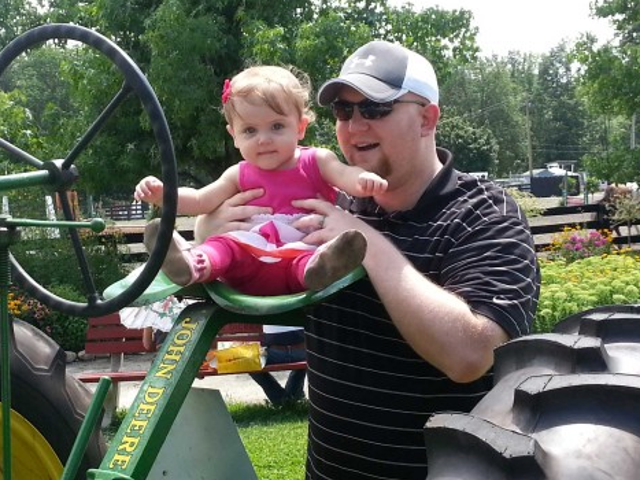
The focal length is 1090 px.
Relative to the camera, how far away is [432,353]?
87.4 inches

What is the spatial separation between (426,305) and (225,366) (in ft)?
20.8

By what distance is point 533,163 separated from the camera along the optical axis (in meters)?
77.6

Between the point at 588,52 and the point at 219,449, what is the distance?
62.9 feet

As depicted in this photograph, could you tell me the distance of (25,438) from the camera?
2.97m

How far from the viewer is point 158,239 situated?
212 cm

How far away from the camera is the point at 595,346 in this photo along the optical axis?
186cm

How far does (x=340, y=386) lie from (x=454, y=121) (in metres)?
51.6

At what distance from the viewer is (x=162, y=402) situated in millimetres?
2290

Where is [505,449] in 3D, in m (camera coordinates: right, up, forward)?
(0.28, -0.32, 1.65)

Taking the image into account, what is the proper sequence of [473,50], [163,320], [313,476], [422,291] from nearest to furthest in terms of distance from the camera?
[422,291]
[313,476]
[163,320]
[473,50]

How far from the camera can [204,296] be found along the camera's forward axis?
2.51 meters

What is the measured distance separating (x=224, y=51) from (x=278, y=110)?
34.4 feet

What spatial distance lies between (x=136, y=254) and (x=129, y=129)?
10.3 ft

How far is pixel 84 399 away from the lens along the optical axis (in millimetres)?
3162

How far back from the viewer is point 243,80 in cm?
284

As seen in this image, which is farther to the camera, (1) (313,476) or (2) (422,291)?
(1) (313,476)

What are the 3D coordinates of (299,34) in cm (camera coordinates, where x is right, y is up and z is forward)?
(-23, 231, 1241)

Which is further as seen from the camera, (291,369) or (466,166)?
(466,166)

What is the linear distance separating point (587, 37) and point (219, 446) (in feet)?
64.4

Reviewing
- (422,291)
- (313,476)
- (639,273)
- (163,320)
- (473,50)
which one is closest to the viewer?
(422,291)

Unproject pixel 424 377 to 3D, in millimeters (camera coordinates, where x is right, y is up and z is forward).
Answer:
(234, -310, 2463)

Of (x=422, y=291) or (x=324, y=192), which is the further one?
(x=324, y=192)
